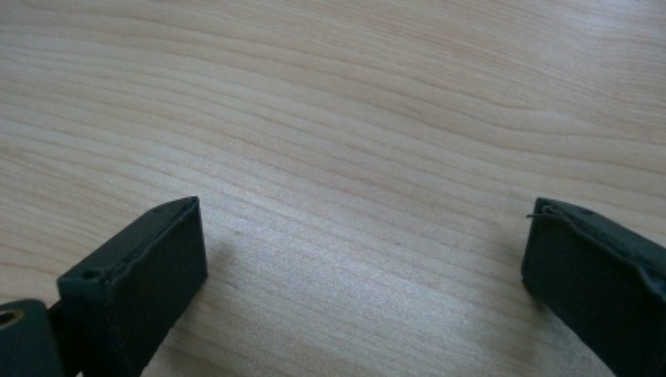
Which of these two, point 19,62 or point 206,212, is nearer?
point 206,212

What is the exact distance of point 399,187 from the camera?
10.9 centimetres

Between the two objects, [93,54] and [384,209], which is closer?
[384,209]

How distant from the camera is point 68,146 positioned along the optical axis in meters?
0.117

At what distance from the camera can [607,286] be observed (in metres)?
0.062

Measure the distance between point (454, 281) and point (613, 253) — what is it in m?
0.041

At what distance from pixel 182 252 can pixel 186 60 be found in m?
0.093

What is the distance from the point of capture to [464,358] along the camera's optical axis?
0.087 m

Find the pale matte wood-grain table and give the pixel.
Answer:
(354, 101)

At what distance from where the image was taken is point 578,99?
12.4cm

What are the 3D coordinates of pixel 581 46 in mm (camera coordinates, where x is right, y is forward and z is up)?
(101, 136, 57)

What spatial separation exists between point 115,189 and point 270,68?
7.0cm

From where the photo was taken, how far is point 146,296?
6.1 cm

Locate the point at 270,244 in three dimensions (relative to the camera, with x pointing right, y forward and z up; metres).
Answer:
(-0.018, 0.101, -0.017)

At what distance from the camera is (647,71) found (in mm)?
130

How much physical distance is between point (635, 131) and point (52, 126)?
205 millimetres

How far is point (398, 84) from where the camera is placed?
0.421ft

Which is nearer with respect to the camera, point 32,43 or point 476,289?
point 476,289
